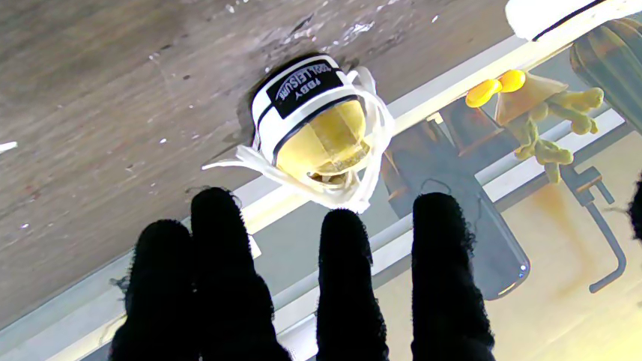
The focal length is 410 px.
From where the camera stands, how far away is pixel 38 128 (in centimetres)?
15.5

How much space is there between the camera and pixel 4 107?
0.13 metres

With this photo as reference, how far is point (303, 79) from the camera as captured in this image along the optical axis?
0.23 metres

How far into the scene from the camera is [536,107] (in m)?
0.57

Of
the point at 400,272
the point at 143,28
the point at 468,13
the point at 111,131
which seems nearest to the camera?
the point at 143,28

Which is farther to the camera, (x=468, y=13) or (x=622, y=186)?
(x=622, y=186)

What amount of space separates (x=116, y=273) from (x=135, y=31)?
0.45 metres

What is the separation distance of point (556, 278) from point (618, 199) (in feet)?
0.45

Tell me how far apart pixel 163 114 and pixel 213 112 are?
4.0cm

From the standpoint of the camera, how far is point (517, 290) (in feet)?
1.78

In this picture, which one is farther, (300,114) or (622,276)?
(622,276)

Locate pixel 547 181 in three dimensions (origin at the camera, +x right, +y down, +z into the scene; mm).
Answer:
(307, 2, 558)

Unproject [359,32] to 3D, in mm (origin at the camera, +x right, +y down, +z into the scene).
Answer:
(23, -89, 249)

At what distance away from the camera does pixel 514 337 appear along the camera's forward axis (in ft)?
1.75

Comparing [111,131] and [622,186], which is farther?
[622,186]

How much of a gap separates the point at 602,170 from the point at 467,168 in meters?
0.18

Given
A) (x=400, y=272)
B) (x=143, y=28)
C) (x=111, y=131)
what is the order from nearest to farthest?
1. (x=143, y=28)
2. (x=111, y=131)
3. (x=400, y=272)

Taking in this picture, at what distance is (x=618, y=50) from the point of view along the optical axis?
1.937 ft

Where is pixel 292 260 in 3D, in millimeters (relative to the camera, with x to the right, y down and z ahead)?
(-38, 106, 541)

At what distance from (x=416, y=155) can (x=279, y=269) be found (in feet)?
0.79

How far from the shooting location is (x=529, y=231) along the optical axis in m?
0.55

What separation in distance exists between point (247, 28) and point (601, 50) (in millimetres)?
615

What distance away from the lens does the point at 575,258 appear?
21.44 inches
